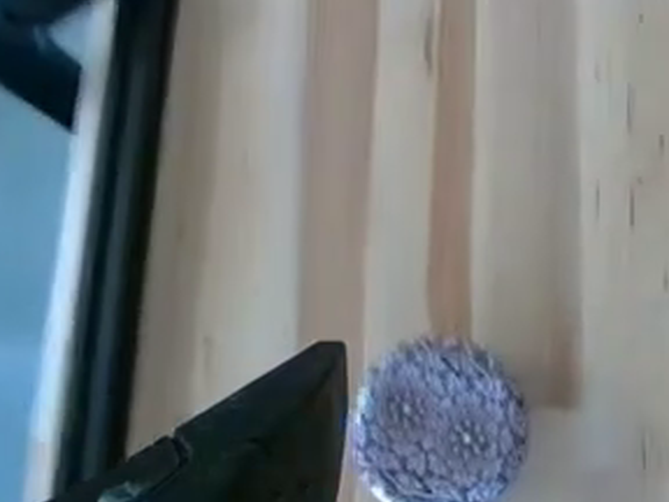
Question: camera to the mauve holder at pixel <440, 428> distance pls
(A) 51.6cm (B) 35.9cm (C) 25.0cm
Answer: C

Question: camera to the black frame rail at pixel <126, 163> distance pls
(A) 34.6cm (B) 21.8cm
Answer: A

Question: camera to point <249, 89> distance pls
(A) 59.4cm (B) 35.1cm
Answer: B

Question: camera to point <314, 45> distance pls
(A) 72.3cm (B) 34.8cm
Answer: B

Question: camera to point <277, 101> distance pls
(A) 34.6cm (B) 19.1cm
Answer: A

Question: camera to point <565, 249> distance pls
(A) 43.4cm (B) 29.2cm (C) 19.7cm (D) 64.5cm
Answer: B

